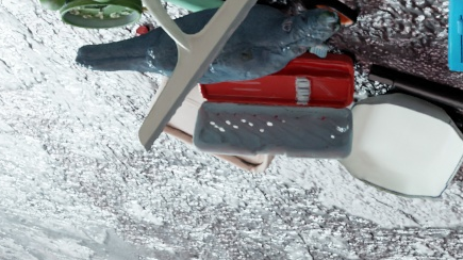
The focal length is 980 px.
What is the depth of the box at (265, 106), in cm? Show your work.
Edge pixels: (201, 94), (354, 100)
Physical span ≈ 19.1 cm
Span in the image = √((354 - 201)² + (100 - 94)²) = 153 px
Depth = focal length × physical span / span in the image = 980 × 19.1 / 153 = 122.3 cm
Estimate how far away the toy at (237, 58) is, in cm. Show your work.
Edge pixels: (75, 55), (338, 30)
Physical span ≈ 30.9 cm
Span in the image = √((338 - 75)² + (55 - 30)²) = 264 px
Depth = focal length × physical span / span in the image = 980 × 30.9 / 264 = 114.7 cm
